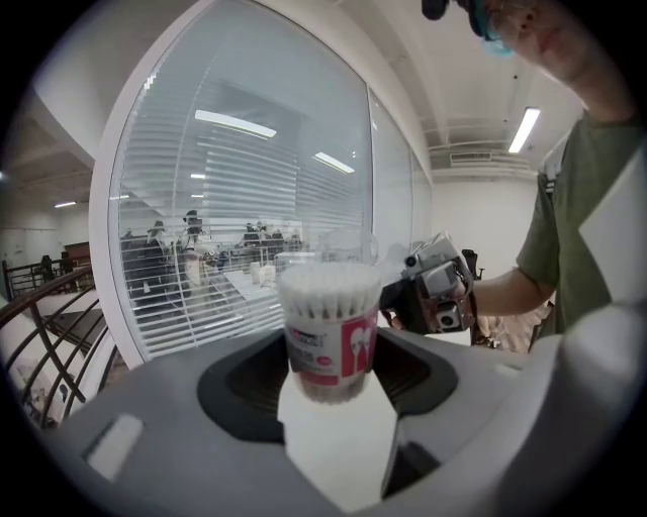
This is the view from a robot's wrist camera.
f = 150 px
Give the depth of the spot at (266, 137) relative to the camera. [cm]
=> Around 39.3 centimetres
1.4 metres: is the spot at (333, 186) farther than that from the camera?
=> Nope
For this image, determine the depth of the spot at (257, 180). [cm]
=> Around 40.8 centimetres
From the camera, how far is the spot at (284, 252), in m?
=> Around 0.520 metres
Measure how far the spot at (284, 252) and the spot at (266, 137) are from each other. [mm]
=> Around 390 millimetres
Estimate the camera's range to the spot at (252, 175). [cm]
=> Around 39.3 centimetres
